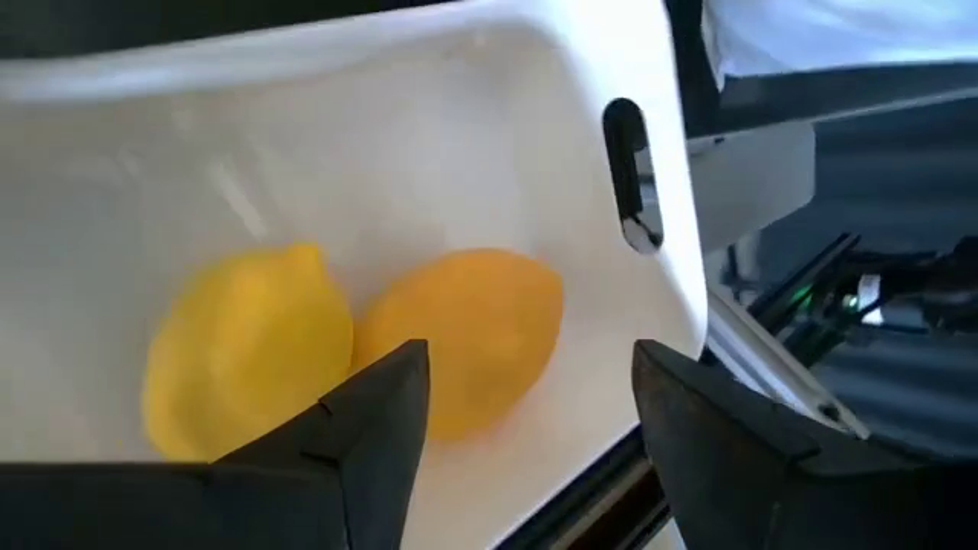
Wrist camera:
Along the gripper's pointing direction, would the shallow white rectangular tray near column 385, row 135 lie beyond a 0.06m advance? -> yes
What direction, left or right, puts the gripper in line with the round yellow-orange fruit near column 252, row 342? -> left
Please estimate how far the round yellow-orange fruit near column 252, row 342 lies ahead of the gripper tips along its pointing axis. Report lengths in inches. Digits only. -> 0.4
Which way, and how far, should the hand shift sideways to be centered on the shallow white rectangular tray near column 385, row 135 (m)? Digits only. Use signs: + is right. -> -0.050
